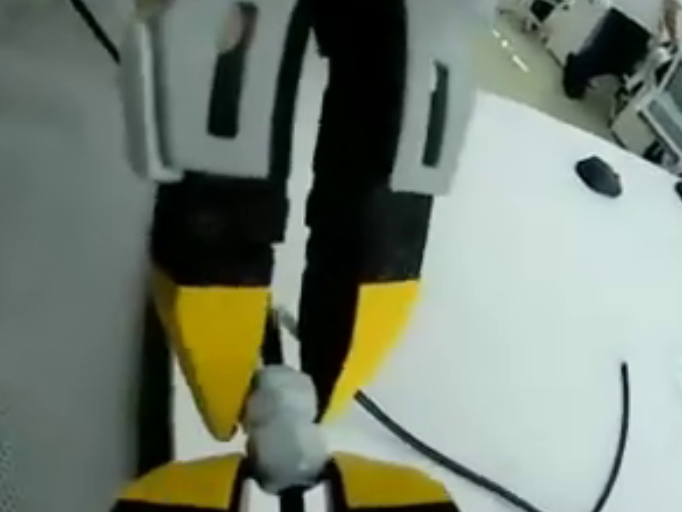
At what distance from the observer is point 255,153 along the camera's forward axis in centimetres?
9.0

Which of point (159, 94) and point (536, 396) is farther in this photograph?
point (536, 396)

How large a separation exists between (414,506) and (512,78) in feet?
10.978

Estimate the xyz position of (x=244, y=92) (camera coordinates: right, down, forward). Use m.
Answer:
(-0.018, -0.030, 0.086)

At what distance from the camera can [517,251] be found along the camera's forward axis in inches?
19.17

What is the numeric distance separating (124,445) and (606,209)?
26.86 inches

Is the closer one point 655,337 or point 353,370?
point 353,370

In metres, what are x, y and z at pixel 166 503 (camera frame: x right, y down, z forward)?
(-0.032, 0.047, 0.081)

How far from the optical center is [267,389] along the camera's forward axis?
0.375 ft

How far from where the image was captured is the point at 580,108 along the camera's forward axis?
3.266 meters

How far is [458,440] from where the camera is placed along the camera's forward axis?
323 mm

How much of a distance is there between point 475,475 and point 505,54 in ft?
11.662

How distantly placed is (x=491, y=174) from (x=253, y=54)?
20.30 inches

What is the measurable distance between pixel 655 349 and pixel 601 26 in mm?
3458

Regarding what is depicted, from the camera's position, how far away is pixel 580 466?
0.351 meters

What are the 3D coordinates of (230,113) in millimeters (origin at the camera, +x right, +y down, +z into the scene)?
(-20, -27, 87)

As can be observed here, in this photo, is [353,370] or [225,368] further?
[353,370]

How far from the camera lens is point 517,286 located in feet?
1.483

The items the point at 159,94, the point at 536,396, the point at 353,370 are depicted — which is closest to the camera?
the point at 159,94

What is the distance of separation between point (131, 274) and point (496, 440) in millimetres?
283

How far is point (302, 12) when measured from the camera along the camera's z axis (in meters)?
0.095

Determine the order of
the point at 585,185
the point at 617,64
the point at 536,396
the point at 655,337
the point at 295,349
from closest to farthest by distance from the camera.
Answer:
the point at 295,349
the point at 536,396
the point at 655,337
the point at 585,185
the point at 617,64

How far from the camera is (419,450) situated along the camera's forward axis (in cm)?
30.5
